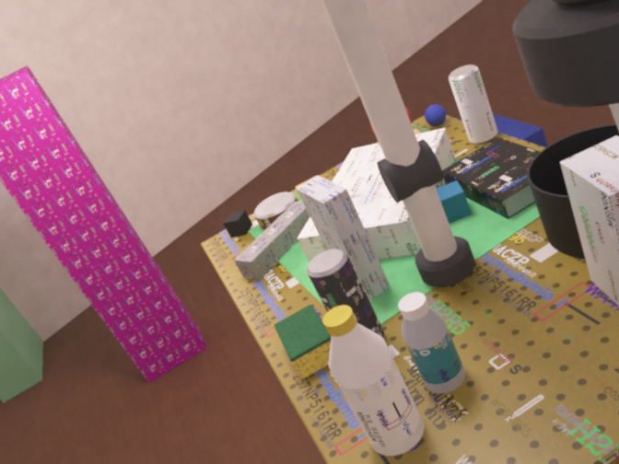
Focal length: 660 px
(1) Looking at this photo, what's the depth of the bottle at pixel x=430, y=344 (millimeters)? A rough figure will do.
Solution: 687
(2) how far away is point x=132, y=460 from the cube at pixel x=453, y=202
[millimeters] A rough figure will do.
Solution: 1623
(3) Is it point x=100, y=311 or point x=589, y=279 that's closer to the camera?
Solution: point x=589, y=279
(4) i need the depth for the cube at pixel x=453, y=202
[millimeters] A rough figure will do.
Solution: 982
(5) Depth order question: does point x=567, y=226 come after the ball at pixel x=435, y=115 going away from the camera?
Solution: nope
